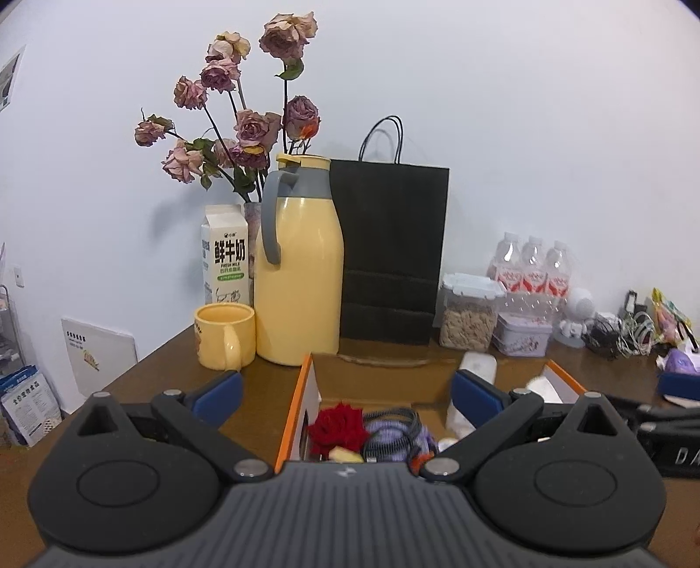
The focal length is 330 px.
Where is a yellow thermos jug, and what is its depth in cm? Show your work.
Pixel: (298, 267)
Edge pixels: (293, 365), (304, 155)
Size in the image = √((304 - 293)² + (365 - 155)²) = 210 px
True size ≈ 31.0 cm
Distance from the camera = focal length · true size / size in the image = 330 · 31.0 / 210 = 48.7 cm
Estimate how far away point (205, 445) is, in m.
0.066
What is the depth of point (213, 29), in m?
0.580
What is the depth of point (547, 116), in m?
0.554
